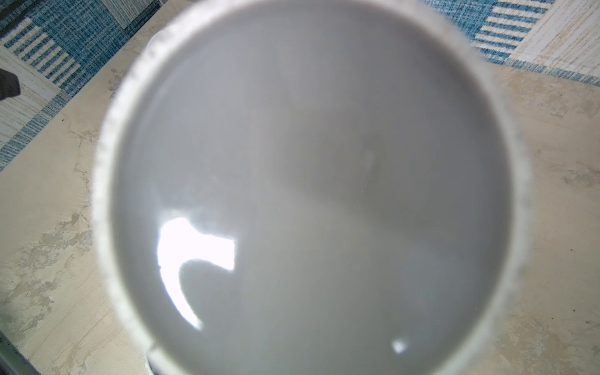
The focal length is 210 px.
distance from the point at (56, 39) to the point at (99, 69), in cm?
around 8.4 cm
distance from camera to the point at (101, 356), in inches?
around 10.8 in
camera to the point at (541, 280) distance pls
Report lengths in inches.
around 10.1 in
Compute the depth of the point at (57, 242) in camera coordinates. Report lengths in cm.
around 34.0 cm
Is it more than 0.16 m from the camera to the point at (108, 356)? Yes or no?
yes
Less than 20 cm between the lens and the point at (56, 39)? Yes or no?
no
